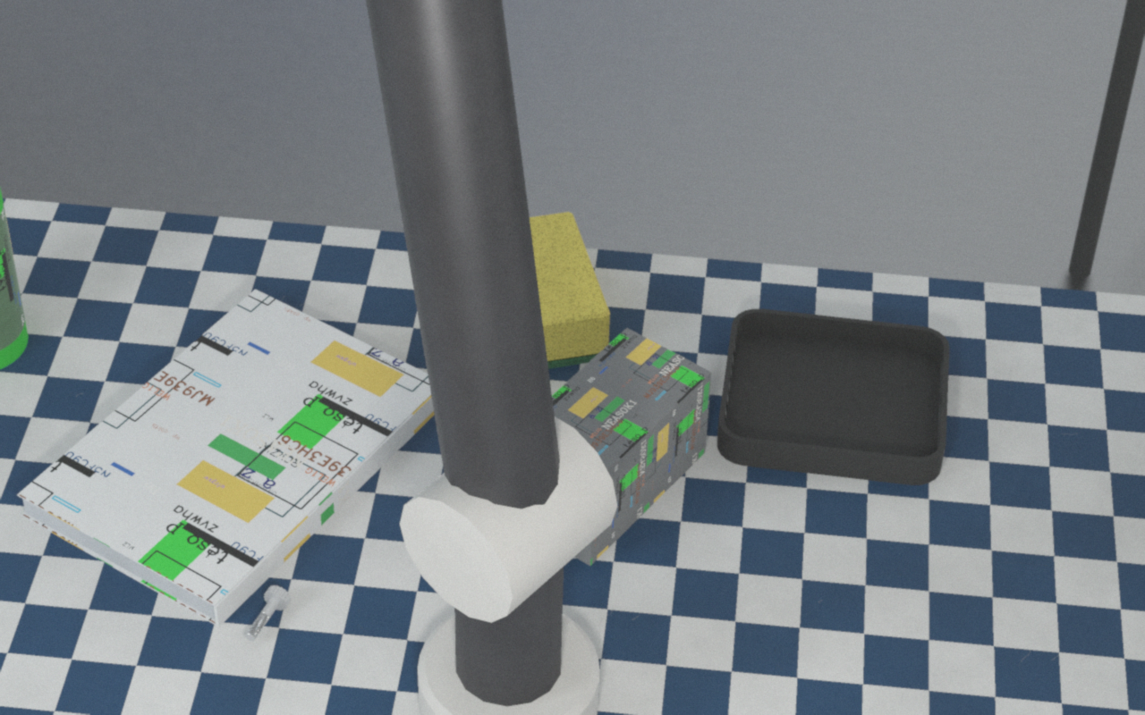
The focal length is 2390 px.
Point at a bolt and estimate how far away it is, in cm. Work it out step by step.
Location: (274, 603)
Edge pixels: (249, 640), (283, 589)
Apparent span = √((283 − 249)² + (640 − 589)²) = 61 px
Real span ≈ 3.6 cm
Depth = focal length × real span ÷ apparent span = 2390 × 3.6 ÷ 61 = 141.0 cm
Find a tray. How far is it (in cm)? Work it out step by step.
Location: (835, 397)
Edge pixels: (723, 383), (946, 409)
Apparent span = √((946 − 723)² + (409 − 383)²) = 225 px
Real span ≈ 13.8 cm
Depth = focal length × real span ÷ apparent span = 2390 × 13.8 ÷ 225 = 146.6 cm
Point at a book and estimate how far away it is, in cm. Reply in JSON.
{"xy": [232, 455], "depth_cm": 141.7}
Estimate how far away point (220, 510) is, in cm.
138.4
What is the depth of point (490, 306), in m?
1.088
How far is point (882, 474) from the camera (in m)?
1.432
